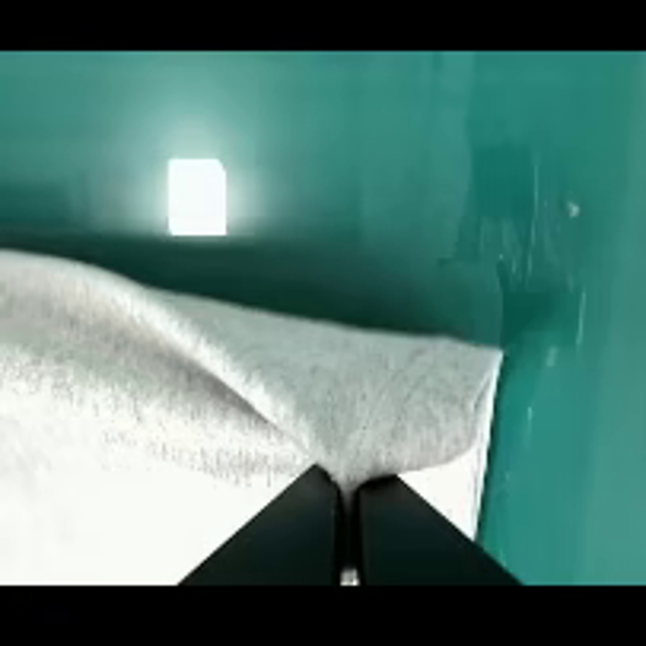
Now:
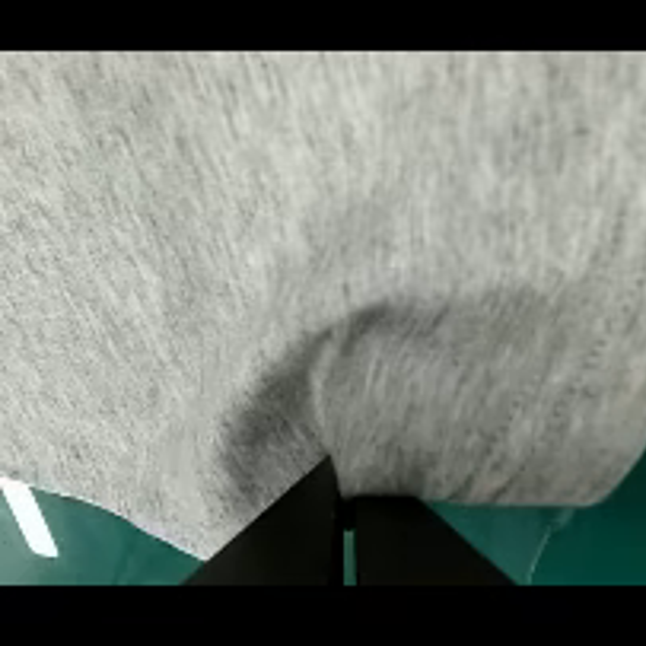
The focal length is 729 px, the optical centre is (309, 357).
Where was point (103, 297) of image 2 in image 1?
out of view
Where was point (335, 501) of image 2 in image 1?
on the gripper
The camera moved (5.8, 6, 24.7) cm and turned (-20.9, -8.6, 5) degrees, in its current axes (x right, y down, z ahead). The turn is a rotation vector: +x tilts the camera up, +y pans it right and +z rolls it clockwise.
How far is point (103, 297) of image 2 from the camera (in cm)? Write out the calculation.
Same point in image 1: out of view, so can't triangulate
Estimated depth ~ 15.3 cm
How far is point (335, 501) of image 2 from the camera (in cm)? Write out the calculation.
Same point in image 1: it moves with the camera, so can't triangulate
Estimated depth ~ 13.8 cm
